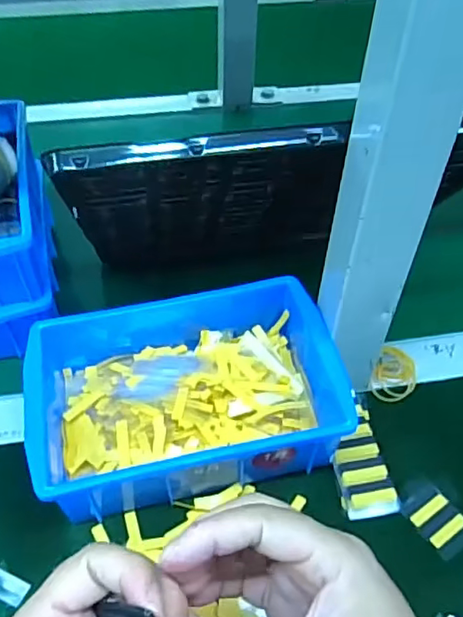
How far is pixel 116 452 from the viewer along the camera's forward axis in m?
0.370

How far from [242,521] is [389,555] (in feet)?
0.596

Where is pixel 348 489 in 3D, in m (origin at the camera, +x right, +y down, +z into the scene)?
(0.079, 0.123, 0.378)

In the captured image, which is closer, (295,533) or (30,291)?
(295,533)

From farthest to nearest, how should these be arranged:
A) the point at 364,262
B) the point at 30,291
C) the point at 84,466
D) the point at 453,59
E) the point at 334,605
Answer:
the point at 30,291 > the point at 84,466 > the point at 364,262 > the point at 453,59 > the point at 334,605

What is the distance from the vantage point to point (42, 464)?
327 millimetres

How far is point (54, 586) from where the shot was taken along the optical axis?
0.697ft

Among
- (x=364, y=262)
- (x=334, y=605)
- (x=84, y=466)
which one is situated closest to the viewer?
(x=334, y=605)

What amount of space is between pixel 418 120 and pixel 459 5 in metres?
0.047

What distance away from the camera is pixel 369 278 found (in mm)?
342

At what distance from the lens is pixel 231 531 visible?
0.213 m

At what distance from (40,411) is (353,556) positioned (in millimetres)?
218

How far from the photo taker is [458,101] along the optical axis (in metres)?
0.260

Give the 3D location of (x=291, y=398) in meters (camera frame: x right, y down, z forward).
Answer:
(0.042, 0.063, 0.392)

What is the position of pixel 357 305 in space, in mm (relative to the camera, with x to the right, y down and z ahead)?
(81, -2, 361)

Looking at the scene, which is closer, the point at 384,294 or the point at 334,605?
the point at 334,605

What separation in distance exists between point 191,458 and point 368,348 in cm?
15.2

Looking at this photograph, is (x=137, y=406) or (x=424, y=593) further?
(x=137, y=406)

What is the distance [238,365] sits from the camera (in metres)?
0.417

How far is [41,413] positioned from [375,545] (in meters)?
0.228

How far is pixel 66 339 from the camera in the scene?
1.373 feet

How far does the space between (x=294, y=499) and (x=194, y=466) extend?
78mm

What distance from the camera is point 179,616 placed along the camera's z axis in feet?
0.681
